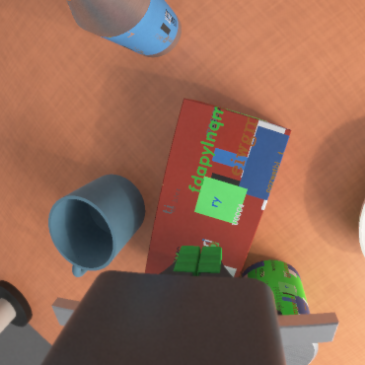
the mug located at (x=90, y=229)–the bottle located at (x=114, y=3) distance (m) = 0.236
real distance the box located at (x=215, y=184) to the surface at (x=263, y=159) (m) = 0.046
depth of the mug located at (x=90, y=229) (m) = 0.305
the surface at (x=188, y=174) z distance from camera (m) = 0.238
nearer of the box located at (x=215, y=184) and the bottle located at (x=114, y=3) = bottle
